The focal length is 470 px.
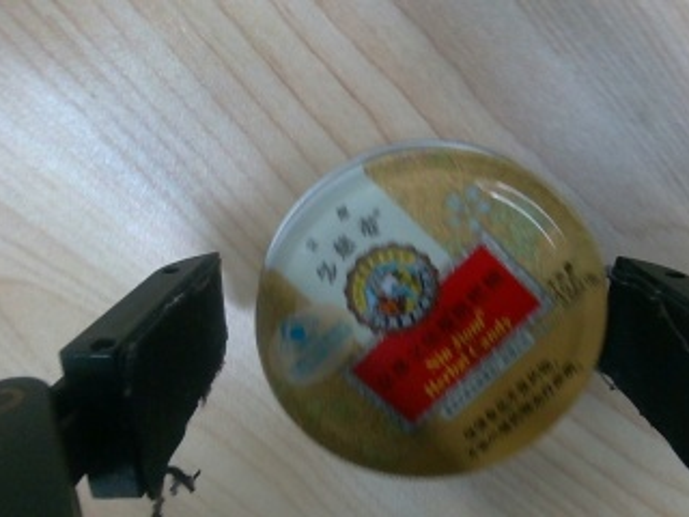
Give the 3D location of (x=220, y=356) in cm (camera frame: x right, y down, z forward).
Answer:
(-2.4, 1.9, 9.4)

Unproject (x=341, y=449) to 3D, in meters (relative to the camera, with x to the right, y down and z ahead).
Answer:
(-0.001, 0.041, 0.100)

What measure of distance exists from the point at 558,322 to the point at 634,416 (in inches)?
2.26

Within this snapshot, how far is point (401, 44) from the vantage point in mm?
100

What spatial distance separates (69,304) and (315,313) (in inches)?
2.58

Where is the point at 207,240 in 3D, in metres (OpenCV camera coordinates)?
(-0.032, -0.004, 0.112)

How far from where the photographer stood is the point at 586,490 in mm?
130

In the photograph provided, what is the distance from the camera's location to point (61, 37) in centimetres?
10.1

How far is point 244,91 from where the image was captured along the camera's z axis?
0.103 m

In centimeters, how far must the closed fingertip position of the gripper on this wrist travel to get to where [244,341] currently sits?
4.2

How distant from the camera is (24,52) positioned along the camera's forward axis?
10.2 centimetres

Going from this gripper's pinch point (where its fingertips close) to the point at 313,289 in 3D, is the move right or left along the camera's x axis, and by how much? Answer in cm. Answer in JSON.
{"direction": "left", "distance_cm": 2.0}

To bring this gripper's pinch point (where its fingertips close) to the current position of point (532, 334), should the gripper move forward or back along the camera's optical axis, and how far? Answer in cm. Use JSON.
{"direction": "back", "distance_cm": 1.9}

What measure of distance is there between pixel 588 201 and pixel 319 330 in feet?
0.233

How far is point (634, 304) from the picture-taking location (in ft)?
0.268

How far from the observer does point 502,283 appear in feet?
0.295

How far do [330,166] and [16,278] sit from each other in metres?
0.080

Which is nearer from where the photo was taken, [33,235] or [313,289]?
[313,289]

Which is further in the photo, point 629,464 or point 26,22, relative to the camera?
point 629,464

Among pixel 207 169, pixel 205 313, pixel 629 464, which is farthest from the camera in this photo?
pixel 629 464

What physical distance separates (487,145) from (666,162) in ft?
0.142

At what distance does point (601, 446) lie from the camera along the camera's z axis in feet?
0.415

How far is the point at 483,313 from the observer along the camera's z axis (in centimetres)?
9.2

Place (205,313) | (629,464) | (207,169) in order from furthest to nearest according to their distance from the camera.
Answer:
(629,464) → (207,169) → (205,313)

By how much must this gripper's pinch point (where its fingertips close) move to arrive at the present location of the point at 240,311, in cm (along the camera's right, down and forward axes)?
(-3.9, 0.7, 0.4)

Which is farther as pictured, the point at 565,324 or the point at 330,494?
the point at 330,494

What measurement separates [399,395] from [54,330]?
86 millimetres
